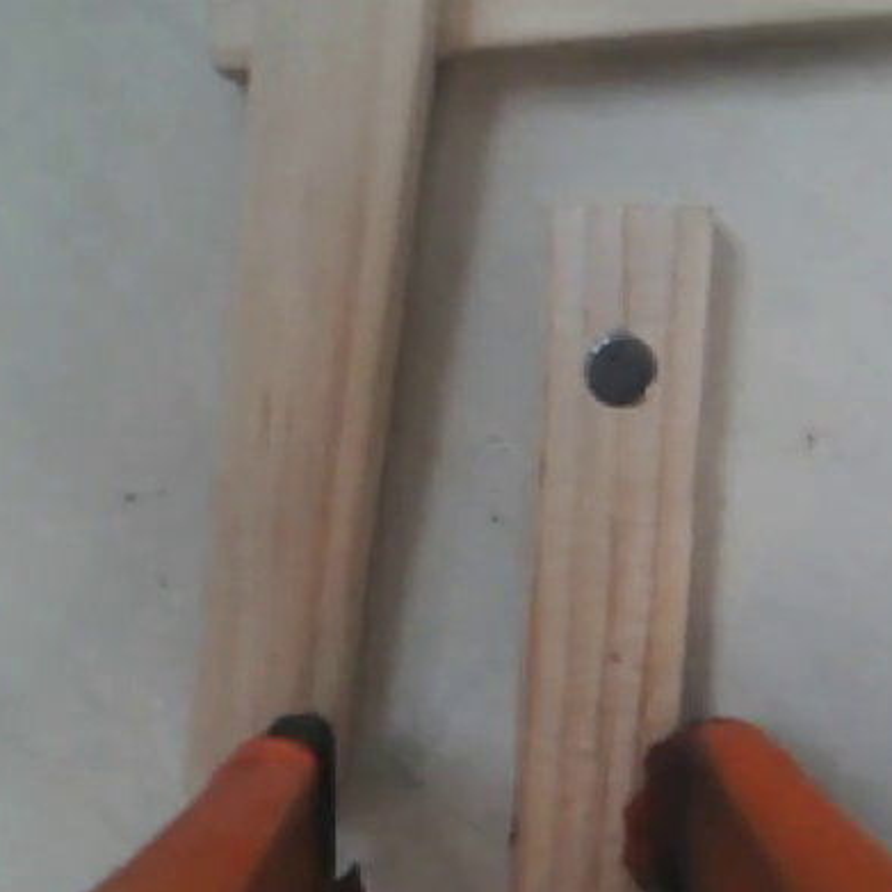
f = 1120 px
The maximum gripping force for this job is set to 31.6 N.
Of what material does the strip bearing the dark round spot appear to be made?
It appears to be made of wood.
find the forward offset of the spot @ 614,571 from the fingertips along the gripper's pointing direction
Roughly is fine. Say it as you would aloud.
eight millimetres
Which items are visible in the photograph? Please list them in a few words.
Wooden strips, orange-and-black gripper fingers, pale surface
Does the spot @ 614,571 lie on the left-hand or right-hand side of the gripper?
right
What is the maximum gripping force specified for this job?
The maximum gripping force is 31.6 N.
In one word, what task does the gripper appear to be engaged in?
Grasping
